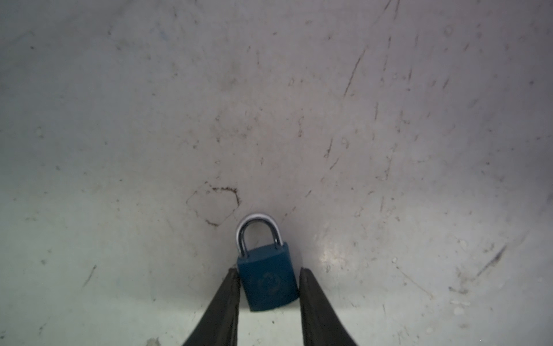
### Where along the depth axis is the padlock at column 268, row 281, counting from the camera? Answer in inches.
3.5in.

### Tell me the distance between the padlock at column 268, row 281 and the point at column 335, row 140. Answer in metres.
Around 0.068m.

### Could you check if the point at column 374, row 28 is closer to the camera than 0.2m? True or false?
true

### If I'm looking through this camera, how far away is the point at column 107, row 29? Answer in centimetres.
I'd estimate 8.2cm.

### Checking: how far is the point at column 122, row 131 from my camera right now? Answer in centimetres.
It's about 8.8cm away.

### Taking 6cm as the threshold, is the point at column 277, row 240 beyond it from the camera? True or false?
true

